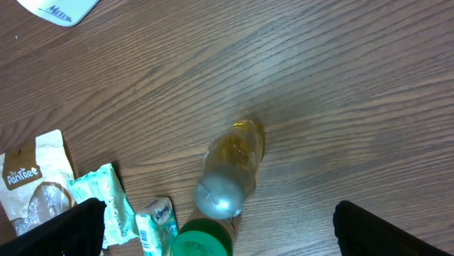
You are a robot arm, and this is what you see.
From the camera's view, to reach the bottle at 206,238, which way must the PanTree snack bag at 35,166 travel horizontally? -> right
Which of the white barcode scanner and the teal packet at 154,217 is the more distant one from the gripper's fingertips? -> the white barcode scanner
If a person carried the bottle to the PanTree snack bag at 35,166, would they be moving it farther from the camera or closer to the camera? -> farther
Using the bottle as the anchor, which vertical direction in the image is the white barcode scanner? Answer up or down. -> up
